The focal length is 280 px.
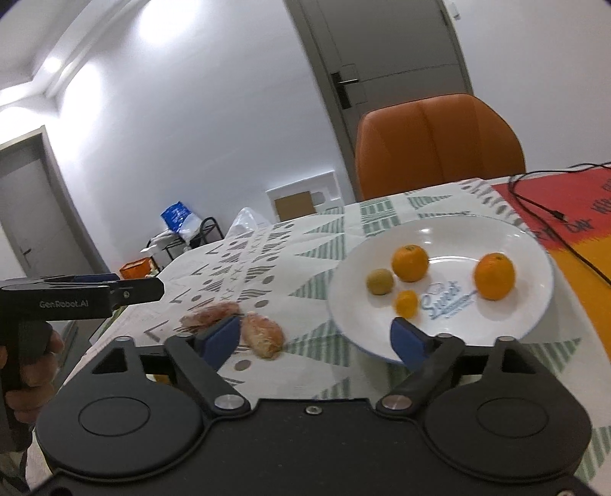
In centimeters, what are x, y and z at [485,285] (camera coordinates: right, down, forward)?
(14.5, 2.8, 20.8)

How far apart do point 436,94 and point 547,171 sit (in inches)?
48.72

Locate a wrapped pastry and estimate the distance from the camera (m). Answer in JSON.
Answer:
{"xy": [209, 315], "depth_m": 0.308}

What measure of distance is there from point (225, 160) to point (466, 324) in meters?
1.841

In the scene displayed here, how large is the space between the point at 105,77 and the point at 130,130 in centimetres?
57.6

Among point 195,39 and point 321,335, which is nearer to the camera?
point 321,335

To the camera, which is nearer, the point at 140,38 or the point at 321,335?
the point at 321,335

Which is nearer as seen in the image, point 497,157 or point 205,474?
point 205,474

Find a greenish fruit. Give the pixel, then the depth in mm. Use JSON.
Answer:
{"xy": [380, 281], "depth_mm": 270}

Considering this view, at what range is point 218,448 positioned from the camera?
0.042m

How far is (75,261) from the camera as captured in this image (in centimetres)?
200.6

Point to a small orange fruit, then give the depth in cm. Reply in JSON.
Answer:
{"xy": [406, 303], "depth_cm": 23.3}

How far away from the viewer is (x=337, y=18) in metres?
1.215

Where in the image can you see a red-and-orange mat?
(573, 244)

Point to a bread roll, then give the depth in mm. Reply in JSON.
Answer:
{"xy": [264, 335], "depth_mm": 270}

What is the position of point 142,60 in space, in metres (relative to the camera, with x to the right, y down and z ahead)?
(-1.244, -1.394, 1.430)

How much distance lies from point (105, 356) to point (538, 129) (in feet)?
4.275

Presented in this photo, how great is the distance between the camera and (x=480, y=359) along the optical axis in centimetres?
7.5

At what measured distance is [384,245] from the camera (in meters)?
0.309

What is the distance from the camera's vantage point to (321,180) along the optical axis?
171.3 cm

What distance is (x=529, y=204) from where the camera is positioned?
1.078 ft

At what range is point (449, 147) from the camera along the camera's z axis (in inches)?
26.80

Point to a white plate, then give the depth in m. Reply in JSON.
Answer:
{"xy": [451, 233], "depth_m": 0.286}
